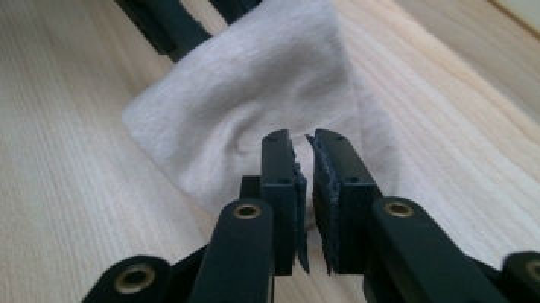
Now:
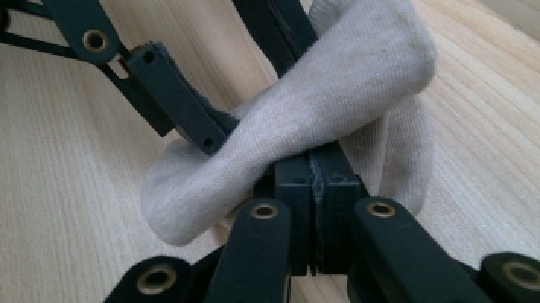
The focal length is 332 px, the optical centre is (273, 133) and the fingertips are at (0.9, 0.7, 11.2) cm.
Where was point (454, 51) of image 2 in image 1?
[380, 49]
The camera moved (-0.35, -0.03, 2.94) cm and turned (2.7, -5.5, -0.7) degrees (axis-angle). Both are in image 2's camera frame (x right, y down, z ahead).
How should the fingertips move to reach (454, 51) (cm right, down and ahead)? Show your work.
Match in image 1: (380, 49)
Lens distortion: small
With the camera's turn undone = (380, 49) rotated by (-2.7, 5.5, 0.7) degrees = (416, 64)
Disparity in x = 416 - 454 = -38 px
Pixels from centre = 416 - 273 = 143 px
Depth = (focal length * move right - pixels from centre * move ahead) / disparity = (332 * (-0.35) - 143 * 2.94) / (-38) = (-116.2 - 420.42) / (-38) = -536.62 / (-38) = 14.1 cm
Right of the camera = (x - centre x) * depth / focal length = (454 - 273) * 14.1 / 332 = 7.7 cm
Down from the camera = (y - centre y) * depth / focal length = (51 - 133) * 14.1 / 332 = -3.5 cm
From the fingertips = (right, down, depth) - fingertips = (7.7, -3.5, 14.1) - (0.9, 0.7, 11.2) = (6.8, -4.2, 2.9) cm
Between the fingers? no
